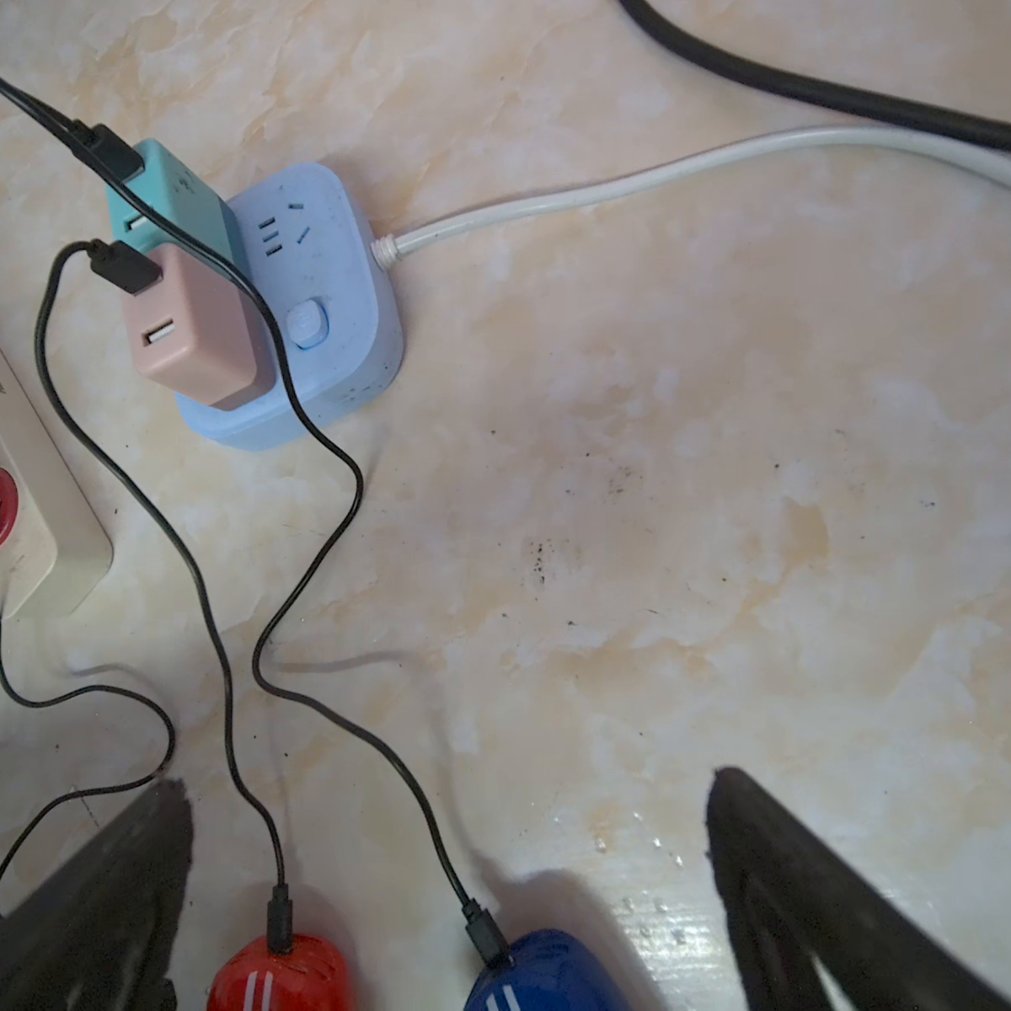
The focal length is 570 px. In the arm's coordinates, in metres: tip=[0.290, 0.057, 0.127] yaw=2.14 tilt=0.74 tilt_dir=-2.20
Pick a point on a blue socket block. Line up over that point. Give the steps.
Blue socket block: at (354, 286)
Spot straight below the gripper: (555, 709)
Gap right in the picture ≈ -0.068 m
Gap up in the picture ≈ 0.148 m
Picture right, in the arm's axes = (cos(yaw), sin(yaw)) = (cos(2.14), sin(2.14)) = (-0.539, 0.842)
Picture up, in the arm's axes = (-sin(yaw), cos(yaw)) = (-0.842, -0.539)
Move = gap right × picture right + gap up × picture up = -0.068 × (-0.539, 0.842) + 0.148 × (-0.842, -0.539) = (-0.088, -0.137) m
Target = tip + move = (0.290, 0.057) + (-0.088, -0.137) = (0.202, -0.080) m
Distance to move = √((-0.088)² + (-0.137)²) = 0.163 m
Lined up already (within 0.02 m)? 0.163 ≥ 0.02, so no
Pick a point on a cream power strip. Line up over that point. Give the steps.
Cream power strip: at (11, 456)
Spot straight below the gripper: (555, 709)
Gap right in the picture ≈ -0.248 m
Gap up in the picture ≈ 0.099 m
Picture right, in the arm's axes = (cos(yaw), sin(yaw)) = (cos(2.14), sin(2.14)) = (-0.539, 0.842)
Picture up, in the arm's axes = (-sin(yaw), cos(yaw)) = (-0.842, -0.539)
Move = gap right × picture right + gap up × picture up = -0.248 × (-0.539, 0.842) + 0.099 × (-0.842, -0.539) = (0.050, -0.262) m
Target = tip + move = (0.290, 0.057) + (0.050, -0.262) = (0.340, -0.205) m
Distance to move = √(0.050² + (-0.262)²) = 0.267 m
Lined up already (within 0.02 m)? 0.267 ≥ 0.02, so no
